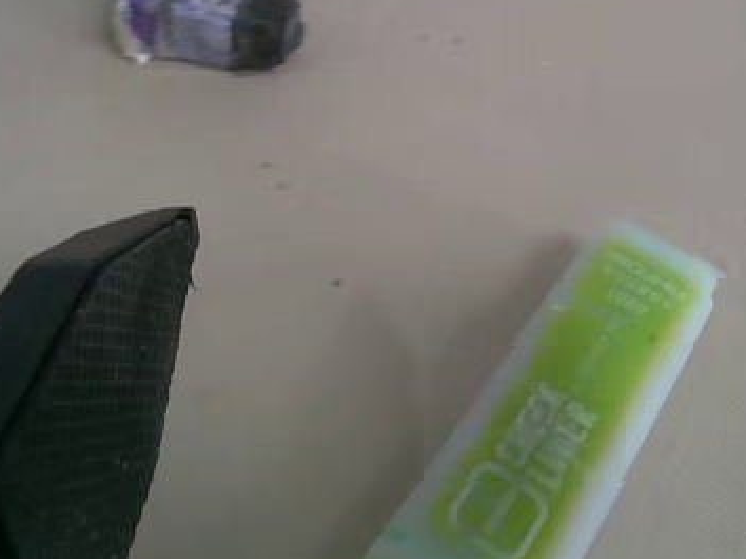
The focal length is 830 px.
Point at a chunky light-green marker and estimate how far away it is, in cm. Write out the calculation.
Position in the image: (540, 492)
Edges: (448, 441), (592, 541)
Size in pixels = √((592 - 448)² + (541 - 441)²) = 175 px
Physical size ≈ 2.4 cm
Depth = focal length · physical size / size in pixels = 830 · 2.4 / 175 = 11.4 cm
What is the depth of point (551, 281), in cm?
15.9
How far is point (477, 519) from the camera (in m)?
0.114
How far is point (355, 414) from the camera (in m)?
0.136
